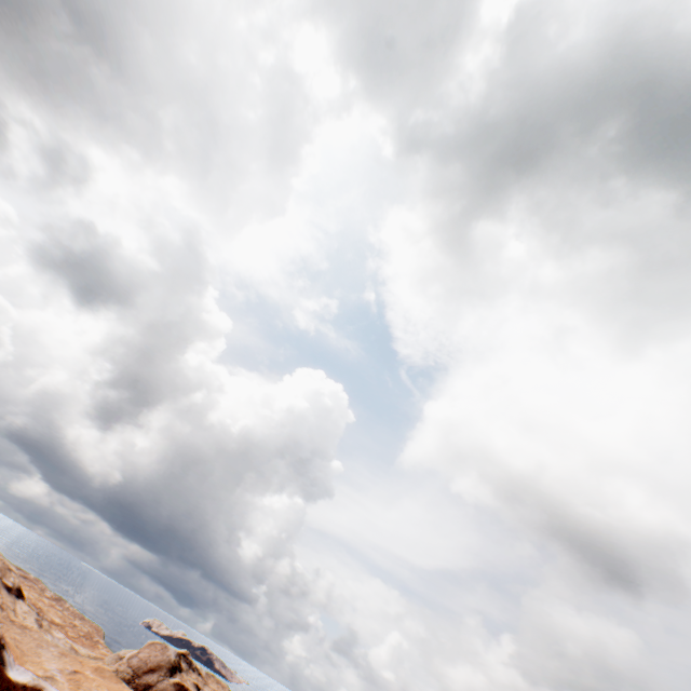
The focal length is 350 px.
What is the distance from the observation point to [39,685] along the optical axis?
1988 centimetres

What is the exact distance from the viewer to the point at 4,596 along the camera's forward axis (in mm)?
28734

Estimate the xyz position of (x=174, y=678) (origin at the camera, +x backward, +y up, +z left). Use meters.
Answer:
(-37.84, -36.48, 18.74)

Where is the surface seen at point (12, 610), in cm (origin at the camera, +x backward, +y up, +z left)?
(-2850, -2186, 2748)

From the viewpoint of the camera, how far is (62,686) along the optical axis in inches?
877

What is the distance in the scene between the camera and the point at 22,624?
2797 cm

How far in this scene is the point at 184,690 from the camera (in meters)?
36.4

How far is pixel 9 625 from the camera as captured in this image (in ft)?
86.3

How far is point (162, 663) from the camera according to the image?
38969 millimetres

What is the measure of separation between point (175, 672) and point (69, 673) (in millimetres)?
20160

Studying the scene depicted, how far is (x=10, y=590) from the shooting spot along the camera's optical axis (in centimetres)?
2988

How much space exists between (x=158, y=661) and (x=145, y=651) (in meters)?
2.43

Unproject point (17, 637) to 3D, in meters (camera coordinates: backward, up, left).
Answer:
(-25.42, -21.49, 24.11)

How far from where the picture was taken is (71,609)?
1948 inches
